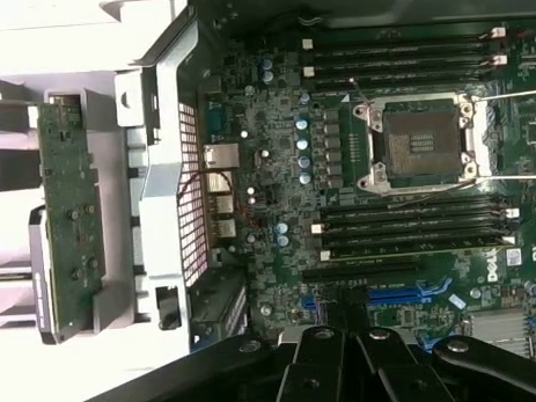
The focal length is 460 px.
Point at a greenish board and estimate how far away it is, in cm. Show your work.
Location: (74, 257)
Edges: (70, 104), (71, 335)
Size in pixels = sqrt((71 - 70)^2 + (335 - 104)^2) = 231 px
True size: about 15.7 cm
Depth = focal length * true size / size in pixels = 460 * 15.7 / 231 = 31.3 cm
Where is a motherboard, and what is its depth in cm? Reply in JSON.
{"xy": [406, 170], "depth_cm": 35.1}
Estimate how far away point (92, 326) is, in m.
0.328
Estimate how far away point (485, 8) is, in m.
0.324
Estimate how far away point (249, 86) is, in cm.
34.8
